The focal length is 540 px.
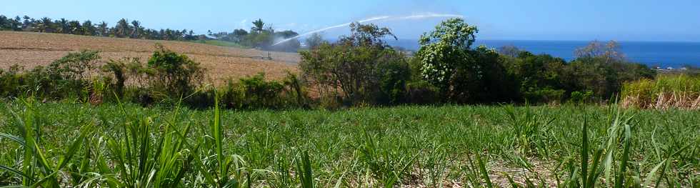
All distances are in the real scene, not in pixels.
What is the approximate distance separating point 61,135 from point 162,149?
321cm

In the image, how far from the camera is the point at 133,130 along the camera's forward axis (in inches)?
90.0

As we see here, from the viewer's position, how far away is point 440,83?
19.5 m

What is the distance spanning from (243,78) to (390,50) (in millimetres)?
6041

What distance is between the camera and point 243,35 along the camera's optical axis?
2643 inches

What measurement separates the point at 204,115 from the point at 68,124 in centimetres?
268

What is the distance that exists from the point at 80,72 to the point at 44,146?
13073 mm

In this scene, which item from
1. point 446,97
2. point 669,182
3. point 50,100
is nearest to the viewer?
point 669,182

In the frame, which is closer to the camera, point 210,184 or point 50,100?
point 210,184

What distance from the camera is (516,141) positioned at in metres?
4.08

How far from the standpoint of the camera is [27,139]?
2.12m

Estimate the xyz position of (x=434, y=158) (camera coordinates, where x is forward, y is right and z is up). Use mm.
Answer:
(3285, 514, -390)

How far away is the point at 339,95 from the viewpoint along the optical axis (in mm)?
18672

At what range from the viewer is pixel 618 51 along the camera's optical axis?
31.5 m

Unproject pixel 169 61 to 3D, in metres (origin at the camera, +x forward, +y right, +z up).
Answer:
(15.66, -5.22, 0.93)

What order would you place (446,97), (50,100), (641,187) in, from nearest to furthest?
1. (641,187)
2. (50,100)
3. (446,97)

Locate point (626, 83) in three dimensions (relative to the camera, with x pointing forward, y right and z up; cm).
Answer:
(1584, 810, 29)

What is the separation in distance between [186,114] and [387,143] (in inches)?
193

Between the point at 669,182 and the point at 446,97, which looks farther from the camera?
the point at 446,97

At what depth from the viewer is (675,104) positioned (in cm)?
1375

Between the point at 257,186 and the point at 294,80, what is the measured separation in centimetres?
1416

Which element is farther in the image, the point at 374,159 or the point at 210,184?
the point at 374,159

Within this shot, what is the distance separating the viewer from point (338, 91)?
61.7ft
